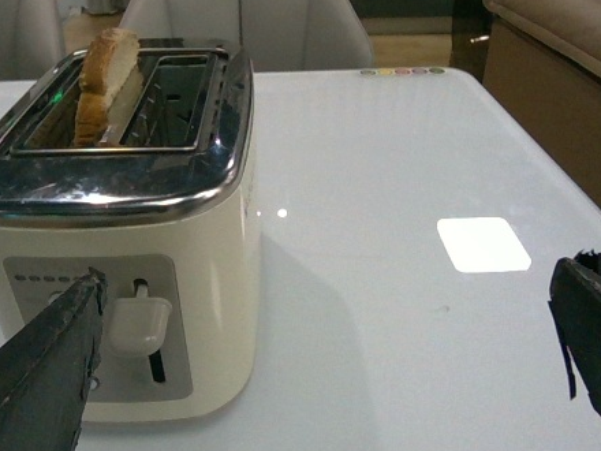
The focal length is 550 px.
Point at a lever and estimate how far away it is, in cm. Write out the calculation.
Position in the image: (140, 324)
Endpoints: (130, 356), (147, 289)
Span in the image = √((147 - 130)² + (356 - 289)²) = 69 px
Real span ≈ 3.3 cm
Distance from the camera = focal length × real span / span in the image = 550 × 3.3 / 69 = 26.3 cm
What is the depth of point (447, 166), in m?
0.630
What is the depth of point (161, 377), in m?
0.299
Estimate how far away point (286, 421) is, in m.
0.359
